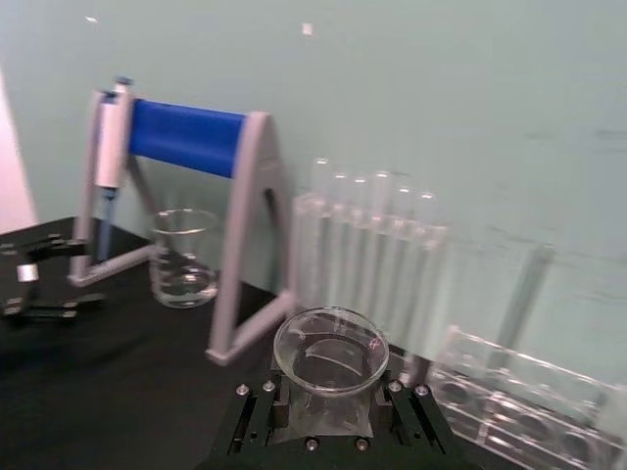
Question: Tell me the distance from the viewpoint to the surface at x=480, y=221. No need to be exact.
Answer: The camera is separated from the surface at x=480, y=221 by 39 cm.

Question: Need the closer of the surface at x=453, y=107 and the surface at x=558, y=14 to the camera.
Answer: Comparing the surface at x=453, y=107 and the surface at x=558, y=14, the smaller distance from the camera belongs to the surface at x=558, y=14.

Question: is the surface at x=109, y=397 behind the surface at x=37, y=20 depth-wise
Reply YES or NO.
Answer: NO.

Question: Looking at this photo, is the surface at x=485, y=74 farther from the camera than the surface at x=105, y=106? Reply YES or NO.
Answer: NO.

